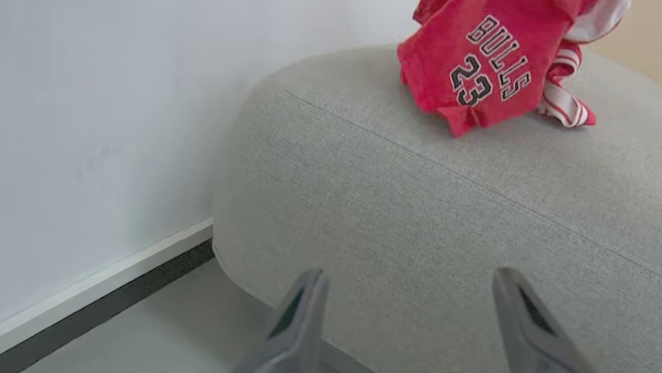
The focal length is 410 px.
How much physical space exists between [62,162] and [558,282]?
446 millimetres

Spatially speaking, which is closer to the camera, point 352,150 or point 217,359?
point 352,150

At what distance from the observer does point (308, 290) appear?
95mm

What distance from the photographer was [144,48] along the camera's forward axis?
1.461 ft

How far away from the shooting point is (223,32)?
20.29 inches

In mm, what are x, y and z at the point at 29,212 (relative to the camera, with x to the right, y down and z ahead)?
(-270, 25, 411)

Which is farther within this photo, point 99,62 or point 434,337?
point 99,62

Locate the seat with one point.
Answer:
[498,257]

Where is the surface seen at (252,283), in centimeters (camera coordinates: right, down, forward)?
(-8.2, 10.4, 44.5)

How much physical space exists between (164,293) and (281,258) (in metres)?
0.25

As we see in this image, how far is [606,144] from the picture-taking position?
358 millimetres

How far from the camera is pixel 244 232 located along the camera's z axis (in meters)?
0.43

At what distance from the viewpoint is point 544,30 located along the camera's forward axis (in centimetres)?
30.0

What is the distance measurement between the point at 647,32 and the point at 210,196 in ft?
4.02

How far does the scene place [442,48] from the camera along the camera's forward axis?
13.49 inches

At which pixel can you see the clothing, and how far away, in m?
(500, 29), 0.310 m

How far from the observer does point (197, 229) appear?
60.2 centimetres

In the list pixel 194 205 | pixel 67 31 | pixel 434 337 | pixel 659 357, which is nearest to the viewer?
pixel 659 357

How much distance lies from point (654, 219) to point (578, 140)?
0.347 feet
